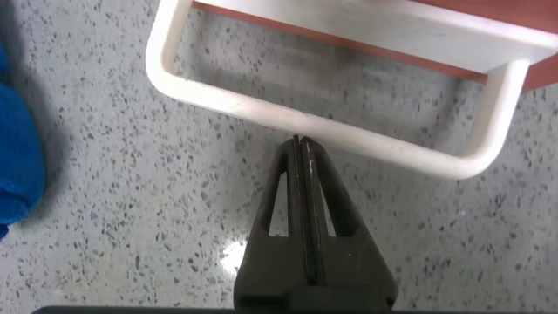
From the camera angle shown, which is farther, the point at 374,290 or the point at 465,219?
the point at 465,219

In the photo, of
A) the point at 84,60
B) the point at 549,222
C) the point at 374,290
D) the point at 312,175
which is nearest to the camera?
the point at 374,290

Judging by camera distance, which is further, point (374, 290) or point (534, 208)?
point (534, 208)

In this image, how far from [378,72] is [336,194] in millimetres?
92

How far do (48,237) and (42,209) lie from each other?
0.017m

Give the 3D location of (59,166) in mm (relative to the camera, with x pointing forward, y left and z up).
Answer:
(171, 133, -4)

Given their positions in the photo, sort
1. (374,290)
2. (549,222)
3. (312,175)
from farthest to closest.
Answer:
1. (549,222)
2. (312,175)
3. (374,290)

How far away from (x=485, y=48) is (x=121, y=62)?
18.6cm

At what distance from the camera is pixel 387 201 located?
0.497ft

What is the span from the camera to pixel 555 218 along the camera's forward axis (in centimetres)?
14.3

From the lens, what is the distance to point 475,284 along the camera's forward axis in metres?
0.146

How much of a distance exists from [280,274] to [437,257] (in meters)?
0.118

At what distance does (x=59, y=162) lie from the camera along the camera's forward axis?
0.171m

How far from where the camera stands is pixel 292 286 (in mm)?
65

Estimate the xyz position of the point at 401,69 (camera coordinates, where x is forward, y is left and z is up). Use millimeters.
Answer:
(153, -68, 49)

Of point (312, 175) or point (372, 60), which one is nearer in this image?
point (312, 175)

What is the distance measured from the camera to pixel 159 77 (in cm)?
11.8

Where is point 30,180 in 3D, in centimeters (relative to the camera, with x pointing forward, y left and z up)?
(15.0, 13.2, -1.1)

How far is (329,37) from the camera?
152 millimetres

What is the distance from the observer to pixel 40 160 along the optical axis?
0.526ft

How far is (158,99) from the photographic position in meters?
0.166

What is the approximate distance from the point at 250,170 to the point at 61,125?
121 mm

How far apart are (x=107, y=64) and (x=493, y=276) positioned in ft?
0.808
